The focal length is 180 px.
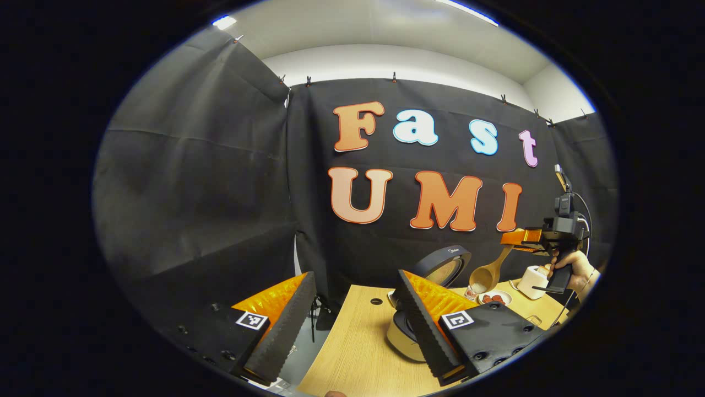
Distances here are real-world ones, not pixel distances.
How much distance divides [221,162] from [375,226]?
2.462 feet

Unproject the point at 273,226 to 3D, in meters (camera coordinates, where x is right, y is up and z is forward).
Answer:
(-0.373, -0.140, 0.764)

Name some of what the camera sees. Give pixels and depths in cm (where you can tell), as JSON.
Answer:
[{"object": "wooden spoon", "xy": [487, 269], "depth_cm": 28.8}, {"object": "cream rice cooker", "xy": [401, 339]}]

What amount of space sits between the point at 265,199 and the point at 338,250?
0.507m

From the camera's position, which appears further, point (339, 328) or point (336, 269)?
point (336, 269)

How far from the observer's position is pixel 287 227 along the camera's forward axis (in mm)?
876

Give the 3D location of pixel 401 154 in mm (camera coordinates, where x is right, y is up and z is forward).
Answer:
(237, 257, 803)

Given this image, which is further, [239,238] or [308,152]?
[308,152]

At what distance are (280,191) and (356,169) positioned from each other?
16.14 inches

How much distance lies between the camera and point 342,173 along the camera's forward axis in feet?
2.880

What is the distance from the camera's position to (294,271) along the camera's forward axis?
0.932 m

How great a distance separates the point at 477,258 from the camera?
2.436 feet

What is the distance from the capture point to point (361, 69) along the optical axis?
0.823 m

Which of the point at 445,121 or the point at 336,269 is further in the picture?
the point at 336,269

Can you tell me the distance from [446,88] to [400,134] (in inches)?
19.48

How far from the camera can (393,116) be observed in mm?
800

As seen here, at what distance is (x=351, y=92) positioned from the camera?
83.3 cm

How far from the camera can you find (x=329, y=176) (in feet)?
2.960
